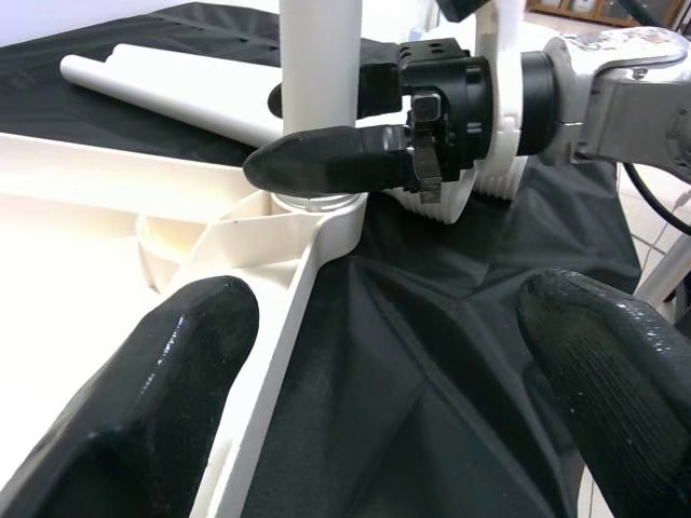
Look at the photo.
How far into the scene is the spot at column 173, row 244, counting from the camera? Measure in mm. 212 millimetres
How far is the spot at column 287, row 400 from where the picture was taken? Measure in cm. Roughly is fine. 17 centimetres
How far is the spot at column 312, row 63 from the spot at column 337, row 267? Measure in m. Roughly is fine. 0.10 metres
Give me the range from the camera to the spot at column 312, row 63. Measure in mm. 185 millimetres
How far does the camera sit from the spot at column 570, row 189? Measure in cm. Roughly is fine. 28 centimetres
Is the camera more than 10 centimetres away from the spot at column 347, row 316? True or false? true
